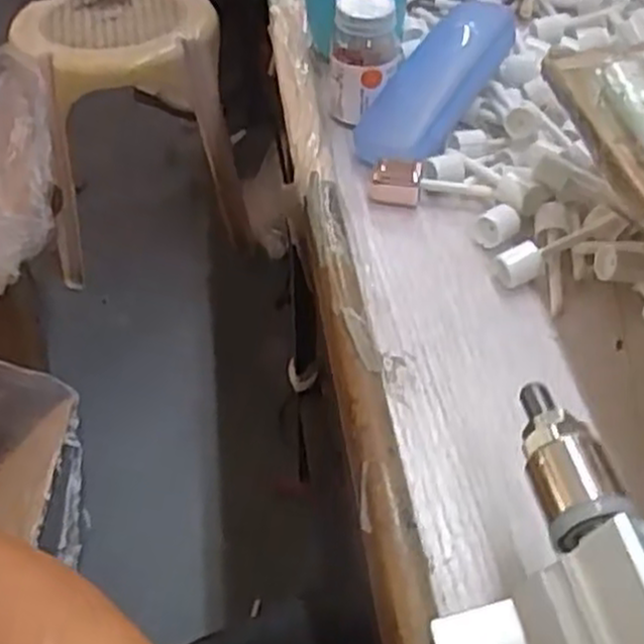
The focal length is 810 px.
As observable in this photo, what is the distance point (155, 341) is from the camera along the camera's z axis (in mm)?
1430

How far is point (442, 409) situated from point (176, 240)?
4.108 ft

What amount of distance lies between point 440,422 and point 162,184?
1527 millimetres

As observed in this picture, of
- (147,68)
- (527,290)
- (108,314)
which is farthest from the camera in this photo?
(108,314)

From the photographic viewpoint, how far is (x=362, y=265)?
46.3cm

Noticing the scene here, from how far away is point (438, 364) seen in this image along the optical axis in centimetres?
41.2

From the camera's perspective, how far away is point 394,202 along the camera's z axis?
497 millimetres

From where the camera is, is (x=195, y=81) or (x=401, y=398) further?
(x=195, y=81)

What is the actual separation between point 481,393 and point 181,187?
150.6 cm

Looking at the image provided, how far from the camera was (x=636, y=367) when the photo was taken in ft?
1.347

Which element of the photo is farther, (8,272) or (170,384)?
(170,384)

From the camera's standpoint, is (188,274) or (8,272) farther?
(188,274)

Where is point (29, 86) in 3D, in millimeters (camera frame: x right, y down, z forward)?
(-399, -323, 1111)

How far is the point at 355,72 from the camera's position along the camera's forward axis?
0.519 meters

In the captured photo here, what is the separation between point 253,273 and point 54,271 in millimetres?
347

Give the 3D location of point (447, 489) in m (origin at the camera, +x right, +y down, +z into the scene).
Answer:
(0.056, 0.074, 0.361)

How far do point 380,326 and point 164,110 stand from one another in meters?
1.604

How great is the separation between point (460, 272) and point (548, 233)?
5.4 cm

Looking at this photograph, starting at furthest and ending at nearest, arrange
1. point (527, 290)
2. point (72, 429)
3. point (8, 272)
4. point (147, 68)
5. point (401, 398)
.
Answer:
point (147, 68) → point (8, 272) → point (72, 429) → point (527, 290) → point (401, 398)

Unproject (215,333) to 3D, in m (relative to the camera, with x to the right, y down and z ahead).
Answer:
(-0.190, 0.019, 1.465)

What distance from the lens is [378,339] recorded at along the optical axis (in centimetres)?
42.0

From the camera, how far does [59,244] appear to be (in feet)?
4.657

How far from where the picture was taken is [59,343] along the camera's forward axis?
1340mm
